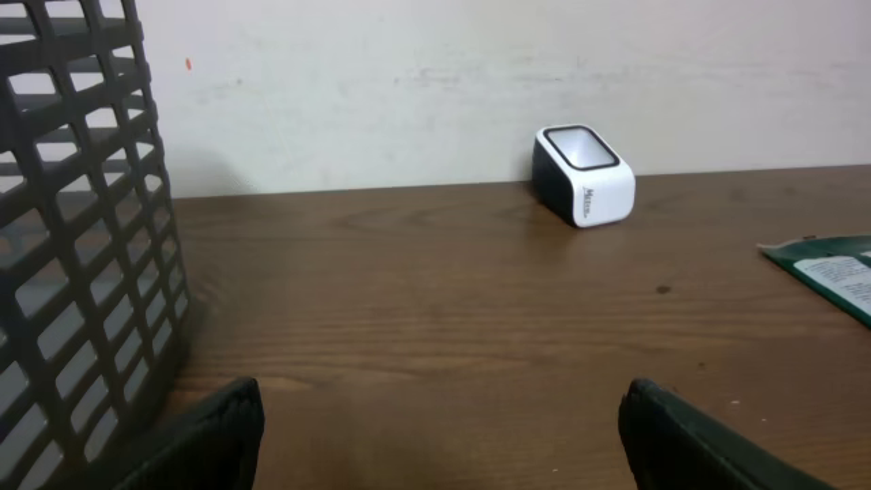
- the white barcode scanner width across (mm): 124
